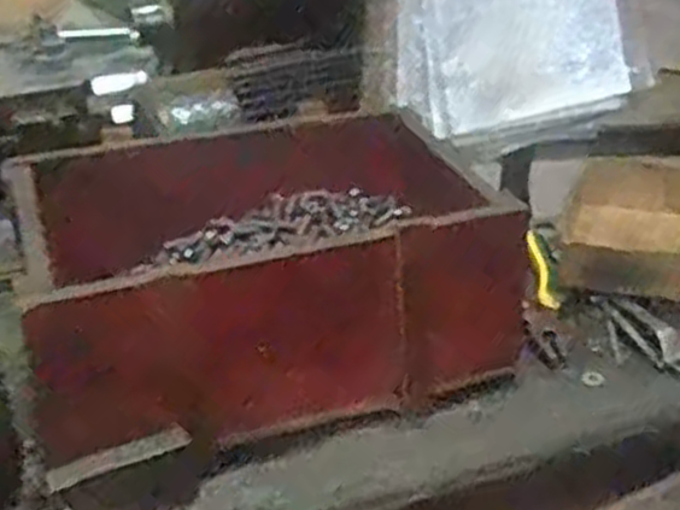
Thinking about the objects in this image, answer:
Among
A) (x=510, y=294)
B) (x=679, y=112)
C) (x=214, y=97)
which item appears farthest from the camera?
(x=679, y=112)

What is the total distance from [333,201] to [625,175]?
331 millimetres

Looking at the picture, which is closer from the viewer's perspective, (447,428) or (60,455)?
(60,455)

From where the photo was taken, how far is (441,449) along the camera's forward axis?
754mm

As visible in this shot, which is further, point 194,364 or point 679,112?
point 679,112

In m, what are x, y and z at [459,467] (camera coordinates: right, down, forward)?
(0.093, 0.164, 0.745)

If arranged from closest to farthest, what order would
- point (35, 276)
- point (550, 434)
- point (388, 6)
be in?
point (35, 276), point (550, 434), point (388, 6)

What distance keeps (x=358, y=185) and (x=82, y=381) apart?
13.72 inches

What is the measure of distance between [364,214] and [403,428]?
0.733 feet

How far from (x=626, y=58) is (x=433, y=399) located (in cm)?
48.2

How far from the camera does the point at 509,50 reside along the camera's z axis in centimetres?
98.1

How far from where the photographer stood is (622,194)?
3.284 ft

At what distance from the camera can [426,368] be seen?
2.570 ft

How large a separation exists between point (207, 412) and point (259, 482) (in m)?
0.064

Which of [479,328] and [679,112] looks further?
[679,112]

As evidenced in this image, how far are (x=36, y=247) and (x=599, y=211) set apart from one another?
1.893 feet

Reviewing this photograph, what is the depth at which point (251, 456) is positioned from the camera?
2.411 ft

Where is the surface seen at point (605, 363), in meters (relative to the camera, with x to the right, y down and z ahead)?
(0.229, 0.094, 0.817)

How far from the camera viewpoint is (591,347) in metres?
0.831

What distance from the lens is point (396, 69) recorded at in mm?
961

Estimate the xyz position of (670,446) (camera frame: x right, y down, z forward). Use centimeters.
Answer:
(26.4, 15.4, 75.2)

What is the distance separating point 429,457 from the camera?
75.0cm

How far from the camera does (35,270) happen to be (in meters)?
0.682
